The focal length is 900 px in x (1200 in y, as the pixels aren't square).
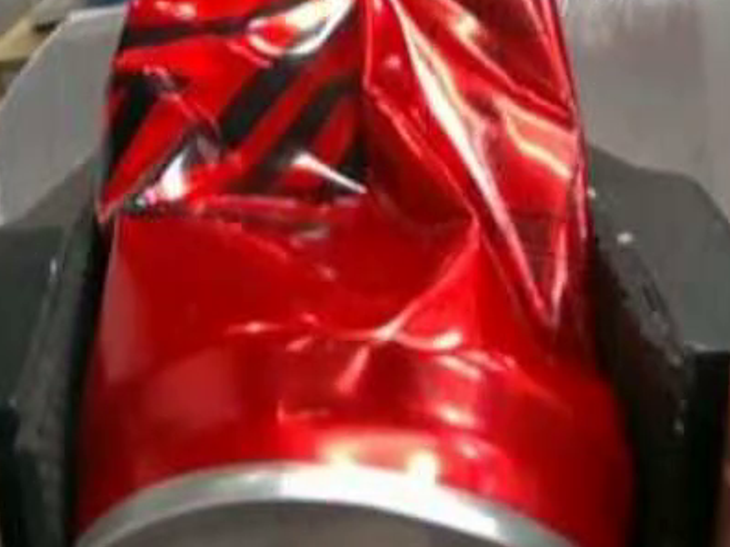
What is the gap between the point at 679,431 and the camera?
8.8 centimetres

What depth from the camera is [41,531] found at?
0.273 ft

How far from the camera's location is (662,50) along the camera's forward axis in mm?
295

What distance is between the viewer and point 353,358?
8.2 centimetres

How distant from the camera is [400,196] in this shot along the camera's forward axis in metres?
0.091

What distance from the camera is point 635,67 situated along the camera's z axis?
11.83 inches

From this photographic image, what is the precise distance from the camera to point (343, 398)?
0.266ft

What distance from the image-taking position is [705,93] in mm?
291

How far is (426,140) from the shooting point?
0.304 ft

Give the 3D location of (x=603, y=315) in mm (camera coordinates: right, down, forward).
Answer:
(24, 3, 98)
